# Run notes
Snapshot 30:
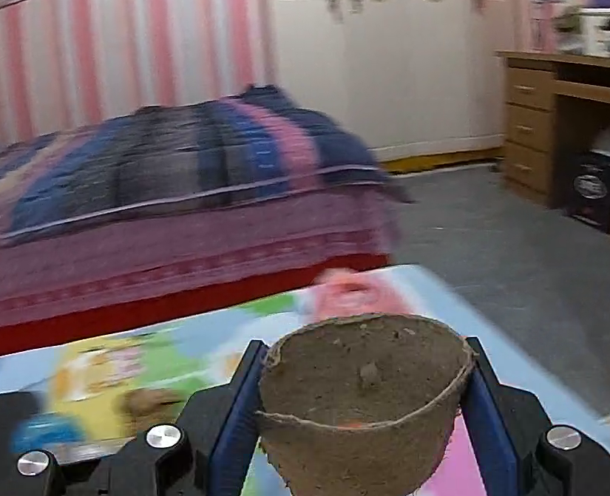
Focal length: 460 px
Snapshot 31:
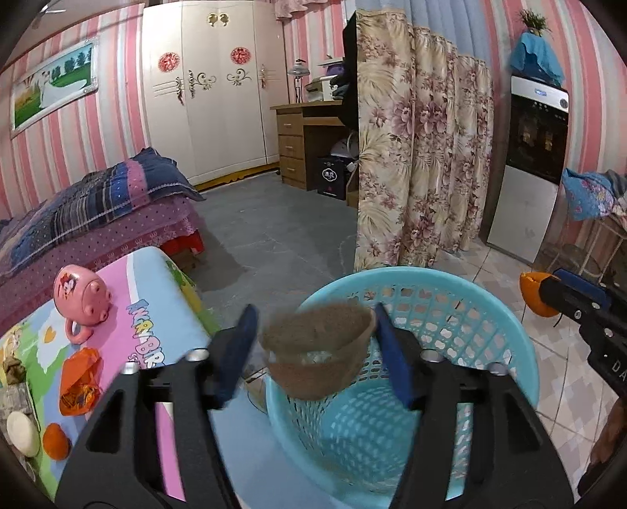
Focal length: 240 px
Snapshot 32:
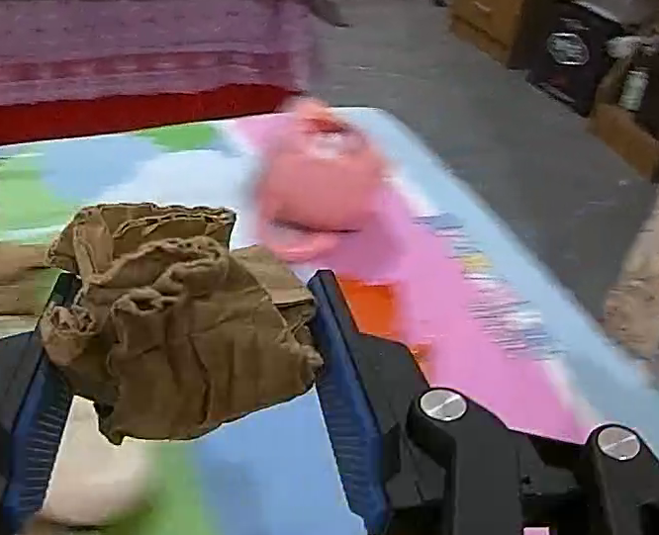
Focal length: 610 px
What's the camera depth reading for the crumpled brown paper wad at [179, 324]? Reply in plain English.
I'd estimate 9 cm.
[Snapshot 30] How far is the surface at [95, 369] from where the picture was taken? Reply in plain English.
Roughly 43 cm.
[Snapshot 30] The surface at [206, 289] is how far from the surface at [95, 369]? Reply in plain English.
It's about 74 cm.
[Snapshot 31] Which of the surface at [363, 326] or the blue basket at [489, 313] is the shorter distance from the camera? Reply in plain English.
The surface at [363, 326], I think.
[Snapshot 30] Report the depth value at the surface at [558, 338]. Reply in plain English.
Depth: 111 cm.
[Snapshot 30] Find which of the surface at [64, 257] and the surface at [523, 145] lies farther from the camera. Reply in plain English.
The farther one is the surface at [523, 145].
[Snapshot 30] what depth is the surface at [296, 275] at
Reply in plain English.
121 cm.
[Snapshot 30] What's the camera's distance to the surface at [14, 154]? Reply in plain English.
I'd say 200 cm.
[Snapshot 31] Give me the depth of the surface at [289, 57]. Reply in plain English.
Close to 212 cm.
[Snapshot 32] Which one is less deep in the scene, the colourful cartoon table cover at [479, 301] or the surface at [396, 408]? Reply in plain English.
Pretty sure it's the surface at [396, 408].
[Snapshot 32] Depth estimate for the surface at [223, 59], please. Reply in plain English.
Around 107 cm.
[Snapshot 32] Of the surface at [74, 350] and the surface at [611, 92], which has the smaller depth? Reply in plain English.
That's the surface at [74, 350].
